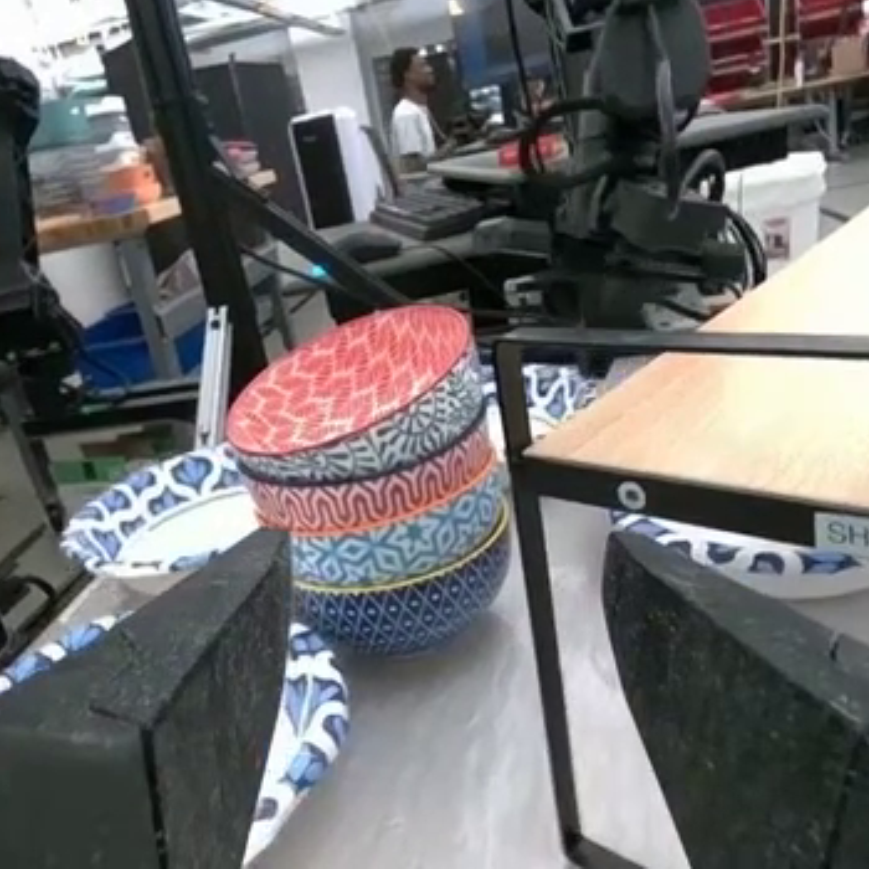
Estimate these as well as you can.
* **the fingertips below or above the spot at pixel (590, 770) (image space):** Above
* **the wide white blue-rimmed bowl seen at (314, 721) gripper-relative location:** Left: 1 in, down: 7 in and forward: 7 in
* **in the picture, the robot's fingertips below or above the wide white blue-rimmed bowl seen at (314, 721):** Above
